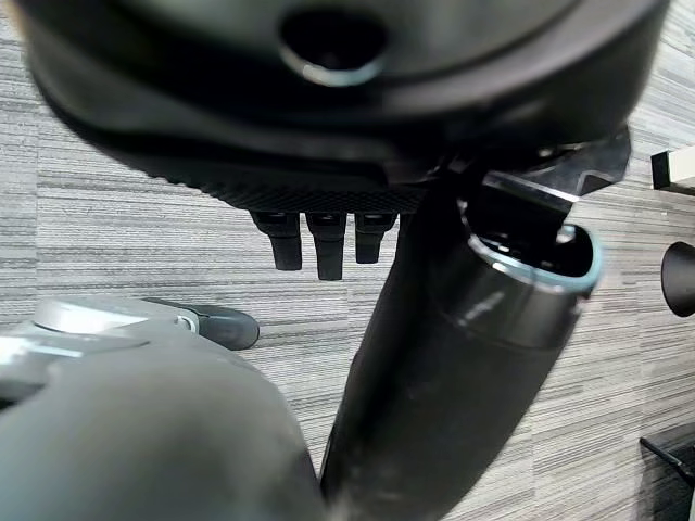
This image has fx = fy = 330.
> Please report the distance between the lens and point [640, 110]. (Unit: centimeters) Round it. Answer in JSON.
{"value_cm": 88}
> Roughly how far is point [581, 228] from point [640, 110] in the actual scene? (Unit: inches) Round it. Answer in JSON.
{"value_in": 46}
